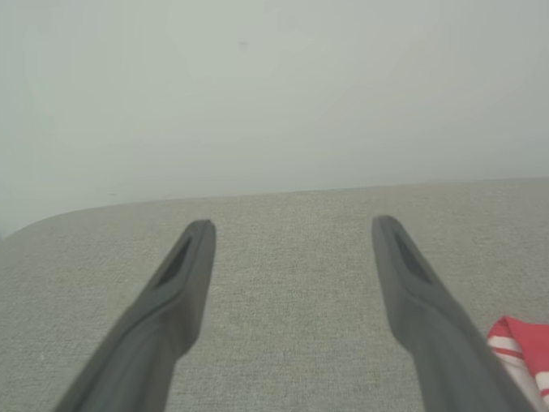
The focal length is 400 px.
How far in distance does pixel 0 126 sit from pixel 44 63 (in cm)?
14.9

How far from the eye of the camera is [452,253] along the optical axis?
0.321 m

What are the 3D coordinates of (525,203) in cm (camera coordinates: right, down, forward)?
(26.0, -0.3, 38.4)

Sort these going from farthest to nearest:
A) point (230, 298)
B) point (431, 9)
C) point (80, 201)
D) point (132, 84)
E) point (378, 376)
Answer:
point (80, 201) > point (132, 84) > point (431, 9) > point (230, 298) > point (378, 376)

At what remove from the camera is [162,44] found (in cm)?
60.1

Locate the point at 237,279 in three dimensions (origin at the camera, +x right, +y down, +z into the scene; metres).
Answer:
(-0.030, 0.061, 0.335)

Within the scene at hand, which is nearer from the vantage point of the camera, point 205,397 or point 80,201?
point 205,397

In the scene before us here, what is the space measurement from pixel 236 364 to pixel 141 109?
20.02 inches

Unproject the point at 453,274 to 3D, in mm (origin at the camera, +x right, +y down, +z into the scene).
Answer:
(141, 54, 299)

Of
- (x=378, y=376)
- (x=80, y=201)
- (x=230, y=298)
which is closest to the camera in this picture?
(x=378, y=376)

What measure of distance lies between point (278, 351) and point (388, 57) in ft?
1.526

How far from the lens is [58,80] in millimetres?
650

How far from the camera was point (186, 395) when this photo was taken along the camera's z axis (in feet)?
0.799

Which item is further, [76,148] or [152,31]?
[76,148]

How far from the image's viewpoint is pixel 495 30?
0.526m

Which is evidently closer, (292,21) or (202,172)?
(292,21)

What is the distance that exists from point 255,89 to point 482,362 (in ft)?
1.944

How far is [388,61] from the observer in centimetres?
56.7

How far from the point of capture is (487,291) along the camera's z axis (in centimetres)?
27.6

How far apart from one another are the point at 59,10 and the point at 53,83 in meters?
0.112

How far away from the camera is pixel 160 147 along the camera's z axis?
2.242 ft

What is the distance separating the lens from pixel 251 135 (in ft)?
2.132

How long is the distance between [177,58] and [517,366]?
22.82 inches
